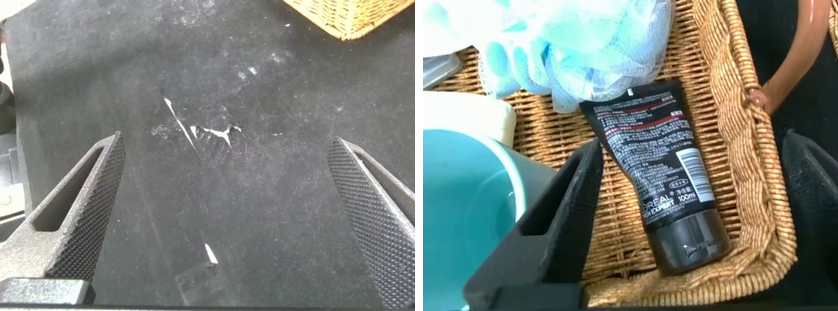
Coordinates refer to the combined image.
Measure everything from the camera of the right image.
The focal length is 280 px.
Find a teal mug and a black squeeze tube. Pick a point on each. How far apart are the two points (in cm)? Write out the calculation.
Teal mug: pixel (451, 207), depth ≈ 15.3 cm
Black squeeze tube: pixel (657, 164), depth ≈ 17.8 cm
Offset across the image ≈ 11.6 cm
Depth offset = 17.8 − 15.3 = 2.5 cm
Total distance = √(offset across the image² + depth offset²) = √(11.6² + 2.5²) = 11.9 cm
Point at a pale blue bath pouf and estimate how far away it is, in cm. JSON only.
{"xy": [580, 43], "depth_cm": 15.1}
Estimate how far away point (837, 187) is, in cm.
8.6
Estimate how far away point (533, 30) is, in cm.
14.6
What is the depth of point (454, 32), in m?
0.191
